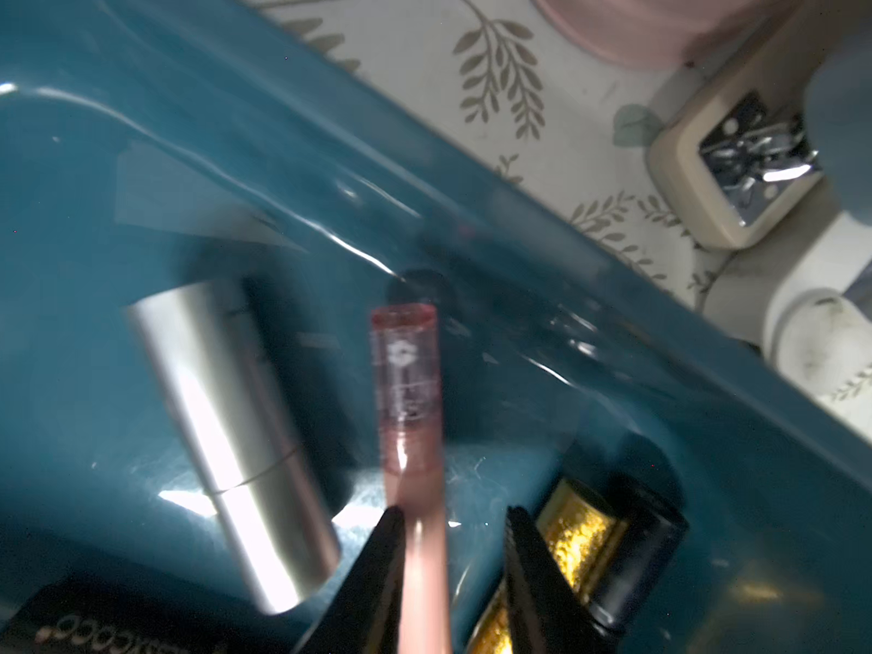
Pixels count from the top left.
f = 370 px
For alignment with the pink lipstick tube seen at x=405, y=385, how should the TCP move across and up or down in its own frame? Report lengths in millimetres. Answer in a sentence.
The in-plane displacement from the gripper axis to the pink lipstick tube seen at x=405, y=385 amounts to 14 millimetres to the left and 36 millimetres up.
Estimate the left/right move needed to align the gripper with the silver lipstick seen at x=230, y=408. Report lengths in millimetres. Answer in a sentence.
The lateral offset of the silver lipstick seen at x=230, y=408 from the gripper fingertips is 53 millimetres to the left.
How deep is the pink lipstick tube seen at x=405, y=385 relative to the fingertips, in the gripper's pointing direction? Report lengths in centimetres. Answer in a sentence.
Along the tool axis, the pink lipstick tube seen at x=405, y=385 sits beyond the tool tip by 0.9 centimetres.
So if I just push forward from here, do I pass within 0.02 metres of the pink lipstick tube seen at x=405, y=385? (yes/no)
no
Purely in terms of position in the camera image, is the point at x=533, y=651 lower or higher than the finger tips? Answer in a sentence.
In the camera image, the point at x=533, y=651 appears lower than the finger tips.
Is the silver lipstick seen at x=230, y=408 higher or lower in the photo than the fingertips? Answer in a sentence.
The silver lipstick seen at x=230, y=408 is higher in the photo.
